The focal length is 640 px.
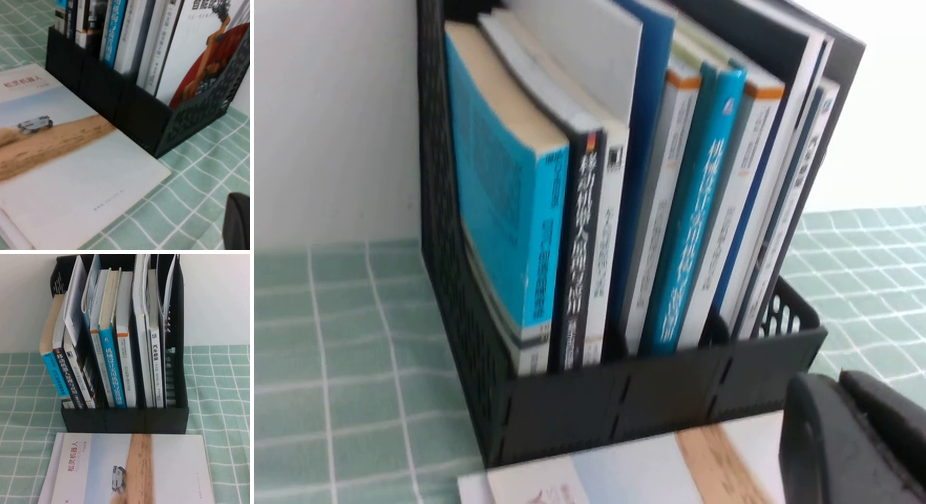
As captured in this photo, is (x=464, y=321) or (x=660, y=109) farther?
(x=464, y=321)

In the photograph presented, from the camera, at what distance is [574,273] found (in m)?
0.357

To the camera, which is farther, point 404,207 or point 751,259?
point 404,207

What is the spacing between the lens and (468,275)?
457mm

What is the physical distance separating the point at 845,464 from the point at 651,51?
0.273m

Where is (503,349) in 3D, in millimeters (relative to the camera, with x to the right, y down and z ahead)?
(-56, 56, 398)

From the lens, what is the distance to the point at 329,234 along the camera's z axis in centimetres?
61.4

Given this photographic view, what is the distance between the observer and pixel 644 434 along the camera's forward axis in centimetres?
48.1

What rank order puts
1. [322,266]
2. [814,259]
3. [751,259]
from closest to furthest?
[751,259]
[322,266]
[814,259]

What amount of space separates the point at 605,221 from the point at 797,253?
523 millimetres

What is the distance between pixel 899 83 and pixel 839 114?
1.719ft

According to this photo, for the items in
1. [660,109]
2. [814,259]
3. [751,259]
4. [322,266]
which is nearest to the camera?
[660,109]

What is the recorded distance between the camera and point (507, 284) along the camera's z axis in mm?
374

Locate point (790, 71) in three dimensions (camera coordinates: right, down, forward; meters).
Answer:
(0.106, -0.102, 0.347)

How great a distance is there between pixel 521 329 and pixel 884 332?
1.589ft

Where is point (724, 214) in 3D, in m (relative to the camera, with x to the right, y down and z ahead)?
(0.081, -0.027, 0.390)

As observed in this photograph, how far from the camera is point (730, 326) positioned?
18.71 inches

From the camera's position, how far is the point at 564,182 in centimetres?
31.8

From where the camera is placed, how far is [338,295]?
56.9 centimetres

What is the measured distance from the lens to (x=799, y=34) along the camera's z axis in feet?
1.110

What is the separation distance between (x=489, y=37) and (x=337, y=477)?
29.9 cm

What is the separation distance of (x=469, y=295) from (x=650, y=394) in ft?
0.482

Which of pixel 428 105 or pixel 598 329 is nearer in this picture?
pixel 598 329
